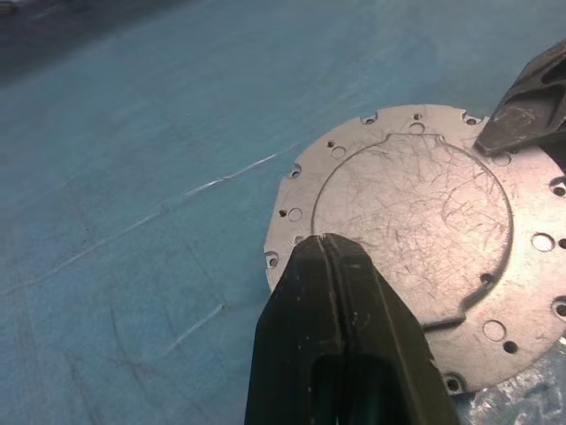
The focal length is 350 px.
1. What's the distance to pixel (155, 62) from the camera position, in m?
0.28 m
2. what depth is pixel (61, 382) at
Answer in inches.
5 in
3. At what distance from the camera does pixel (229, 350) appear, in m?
0.13 m
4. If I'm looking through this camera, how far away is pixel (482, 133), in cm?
11 cm
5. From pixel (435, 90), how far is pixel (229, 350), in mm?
184 mm
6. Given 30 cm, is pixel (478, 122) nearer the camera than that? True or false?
true
